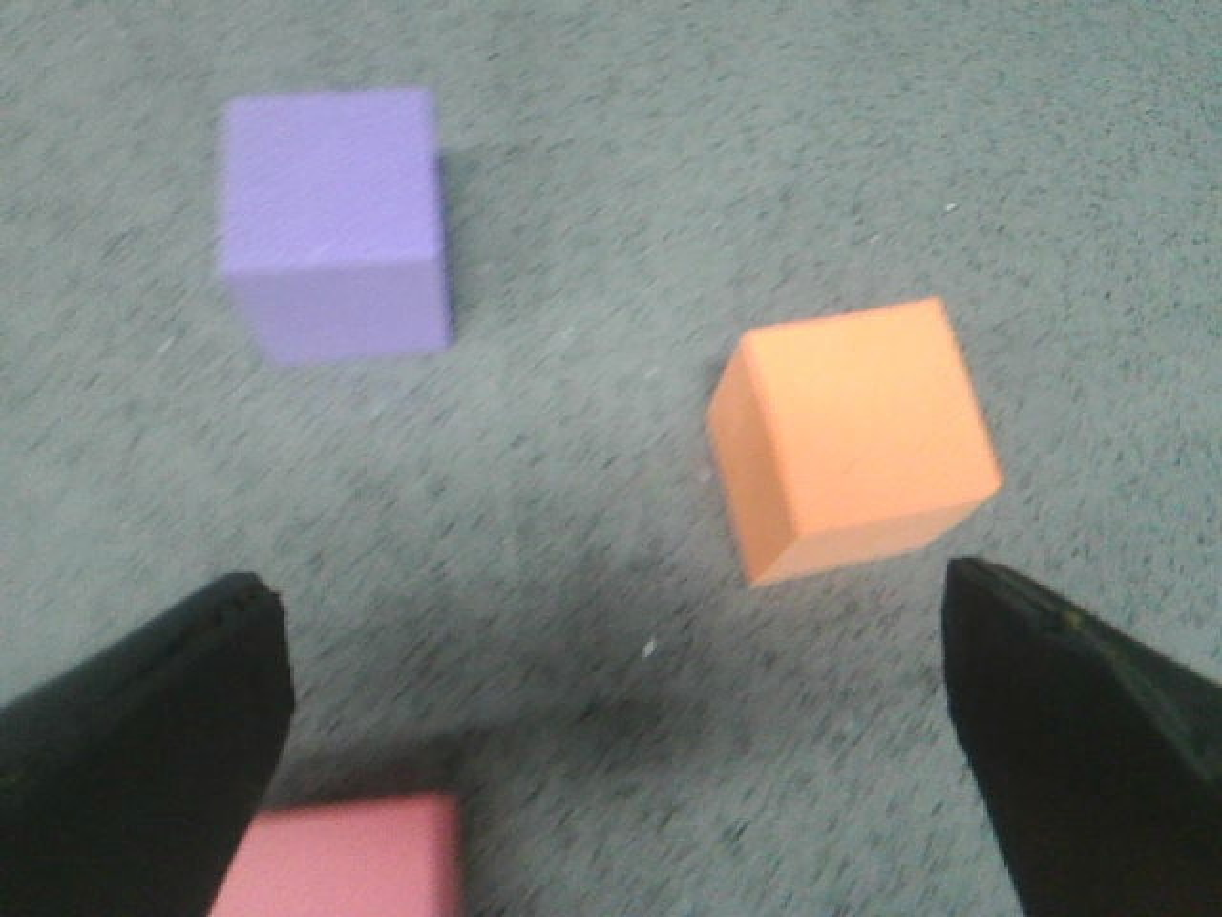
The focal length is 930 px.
Question: Which edge should a side-to-side scan start from, left or right, if the purple cube at x=333, y=230 is meant to come ahead of the orange block at x=846, y=425?
Answer: left

Question: If the robot pushed the orange block at x=846, y=425 sideways toward the purple cube at x=333, y=230, would it push to the right or left, as seen by the camera?
Answer: left

Question: If a marble started at the pink block at x=379, y=858 and rolled straight toward the left edge of the photo, would it cross the photo's centre line?
Answer: no

